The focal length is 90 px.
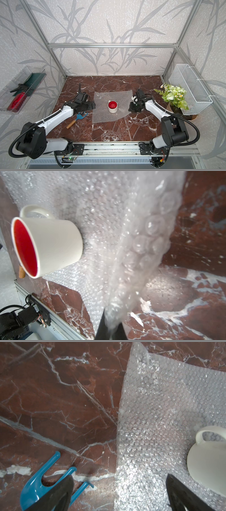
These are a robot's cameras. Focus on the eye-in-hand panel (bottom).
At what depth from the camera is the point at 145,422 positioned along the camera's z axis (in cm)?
18.4

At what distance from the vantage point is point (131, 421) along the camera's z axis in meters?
0.18

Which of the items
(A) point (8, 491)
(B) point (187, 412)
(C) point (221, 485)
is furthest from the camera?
(B) point (187, 412)

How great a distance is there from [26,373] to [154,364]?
0.753ft

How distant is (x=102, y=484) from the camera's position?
0.551ft

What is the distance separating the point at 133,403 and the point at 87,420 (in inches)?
3.62

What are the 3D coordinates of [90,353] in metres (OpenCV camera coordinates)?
(-0.041, -0.124, 0.174)

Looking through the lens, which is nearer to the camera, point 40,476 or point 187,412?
point 40,476

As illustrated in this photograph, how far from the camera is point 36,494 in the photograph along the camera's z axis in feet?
0.48

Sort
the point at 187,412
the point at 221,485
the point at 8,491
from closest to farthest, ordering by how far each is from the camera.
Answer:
1. the point at 221,485
2. the point at 8,491
3. the point at 187,412

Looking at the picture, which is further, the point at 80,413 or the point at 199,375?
the point at 199,375

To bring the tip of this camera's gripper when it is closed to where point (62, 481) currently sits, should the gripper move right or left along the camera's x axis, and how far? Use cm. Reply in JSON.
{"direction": "left", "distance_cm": 5.0}

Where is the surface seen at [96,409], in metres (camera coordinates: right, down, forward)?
(-0.029, -0.028, 0.172)

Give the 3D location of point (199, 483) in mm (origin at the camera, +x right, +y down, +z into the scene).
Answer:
(171, 105, 176)

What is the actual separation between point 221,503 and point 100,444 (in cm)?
30.0

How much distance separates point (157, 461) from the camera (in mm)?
184

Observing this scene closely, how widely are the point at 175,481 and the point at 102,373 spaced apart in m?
0.18

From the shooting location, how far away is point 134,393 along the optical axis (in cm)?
18.3

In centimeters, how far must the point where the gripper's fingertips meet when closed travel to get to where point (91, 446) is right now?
8.6

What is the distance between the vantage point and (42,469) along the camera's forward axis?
5.97 inches

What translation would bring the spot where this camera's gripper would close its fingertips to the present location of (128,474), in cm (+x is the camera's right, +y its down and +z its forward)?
(2.3, 3.3, 7.9)

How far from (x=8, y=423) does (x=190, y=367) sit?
35.7 centimetres

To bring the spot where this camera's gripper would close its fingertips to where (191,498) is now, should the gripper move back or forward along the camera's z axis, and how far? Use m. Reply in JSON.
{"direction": "back", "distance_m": 0.034}

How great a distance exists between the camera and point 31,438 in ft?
0.52

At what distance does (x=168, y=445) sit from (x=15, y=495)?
0.876ft

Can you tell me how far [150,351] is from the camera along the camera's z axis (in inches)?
7.52
